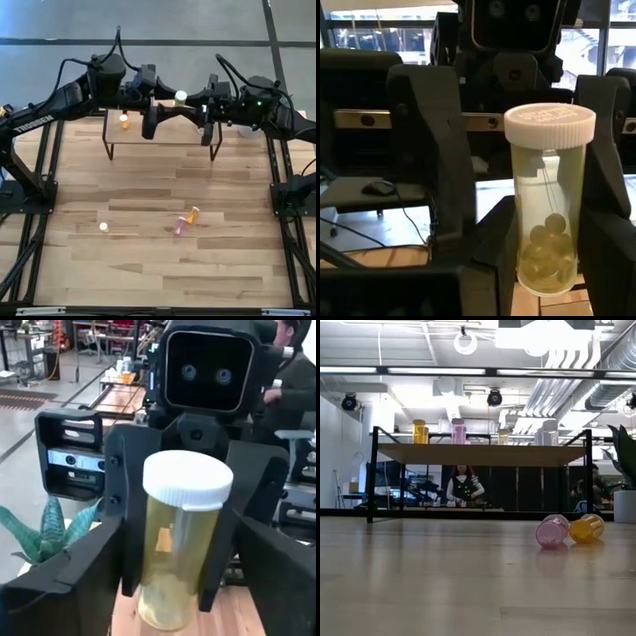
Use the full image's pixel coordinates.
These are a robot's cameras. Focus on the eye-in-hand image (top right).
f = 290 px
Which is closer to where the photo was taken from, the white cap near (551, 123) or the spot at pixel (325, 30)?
The white cap near (551, 123)

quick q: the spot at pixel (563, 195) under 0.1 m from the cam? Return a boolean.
True

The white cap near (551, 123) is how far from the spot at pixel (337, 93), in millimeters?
110 mm

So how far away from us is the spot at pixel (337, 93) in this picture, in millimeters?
144 mm

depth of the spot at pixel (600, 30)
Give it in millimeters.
3076 mm

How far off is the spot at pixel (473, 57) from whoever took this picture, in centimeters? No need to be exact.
15 cm

